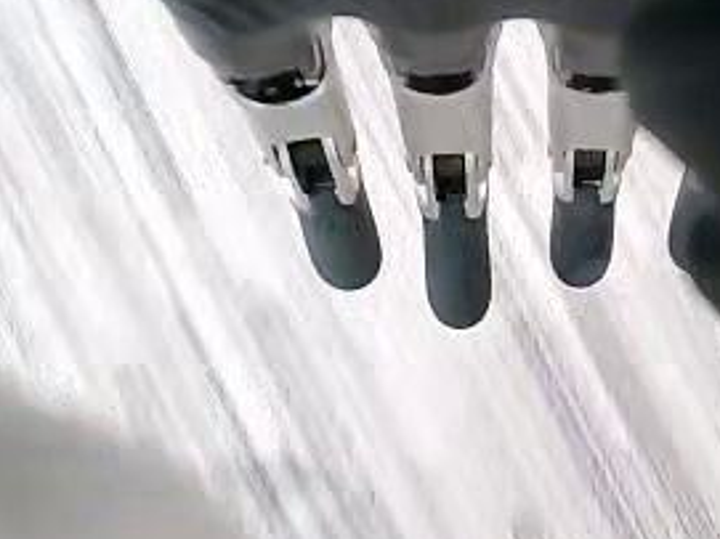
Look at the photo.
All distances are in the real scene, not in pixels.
- Checking: how far is the point at <660, 463> from the point at <676, 351>?
- roughly 3 inches
- More than 13 inches between the camera and the point at <676, 351>? Reply YES or NO.
- YES
- Estimate how far from the lens the point at <492, 325> is.
- Looks like 22 inches.
- Length of the straight line joining the point at <269, 354> and the point at <277, 256>?
- About 3 inches.
- How far does the point at <716, 436> lie from the point of view of this shot?
- Somewhere near 22 inches.
